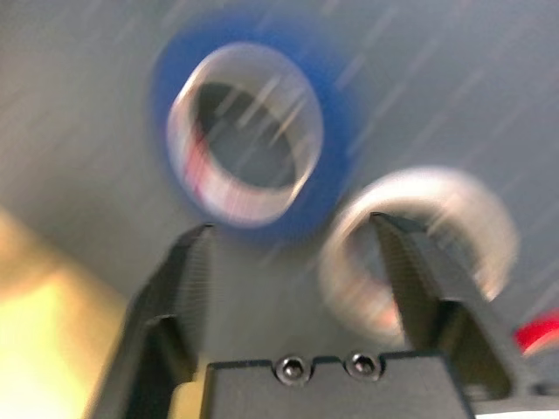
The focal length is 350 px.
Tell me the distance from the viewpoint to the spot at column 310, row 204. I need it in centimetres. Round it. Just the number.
28
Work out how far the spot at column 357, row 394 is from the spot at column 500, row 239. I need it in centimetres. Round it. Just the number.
24
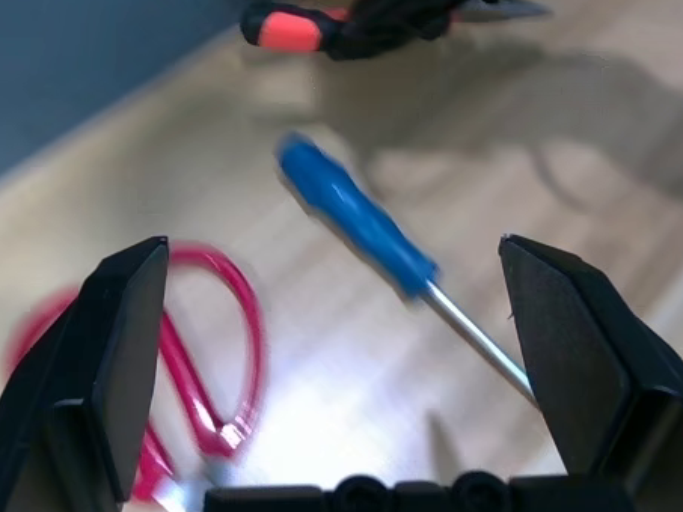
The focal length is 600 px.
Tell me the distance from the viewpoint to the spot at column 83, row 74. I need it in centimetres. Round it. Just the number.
28
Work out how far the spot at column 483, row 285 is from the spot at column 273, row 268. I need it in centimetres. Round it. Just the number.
10
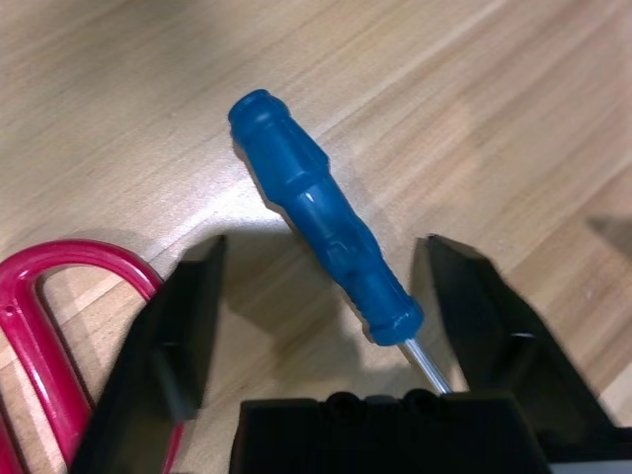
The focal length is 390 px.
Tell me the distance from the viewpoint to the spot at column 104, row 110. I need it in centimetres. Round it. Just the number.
14
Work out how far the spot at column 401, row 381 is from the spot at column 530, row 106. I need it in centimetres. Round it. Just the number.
13
